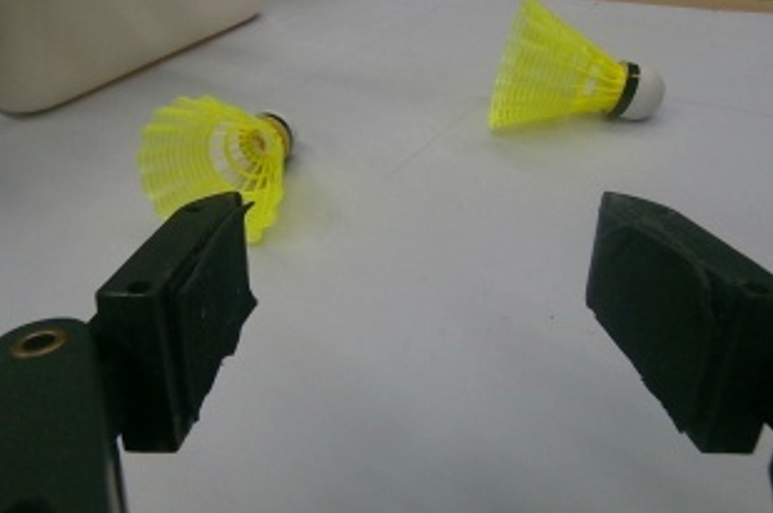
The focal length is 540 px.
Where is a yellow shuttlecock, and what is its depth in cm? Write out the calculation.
Location: (215, 148)
Edges: (144, 146), (279, 182)
Size in pixels = sqrt((279 - 144)^2 + (182 - 146)^2) = 140 px
True size ≈ 5.7 cm
Distance = focal length * true size / size in pixels = 540 * 5.7 / 140 = 22.0 cm
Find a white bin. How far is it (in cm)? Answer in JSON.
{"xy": [41, 3], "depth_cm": 33.4}
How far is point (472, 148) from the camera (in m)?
0.269
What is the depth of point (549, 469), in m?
0.140
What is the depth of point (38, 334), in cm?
6.8
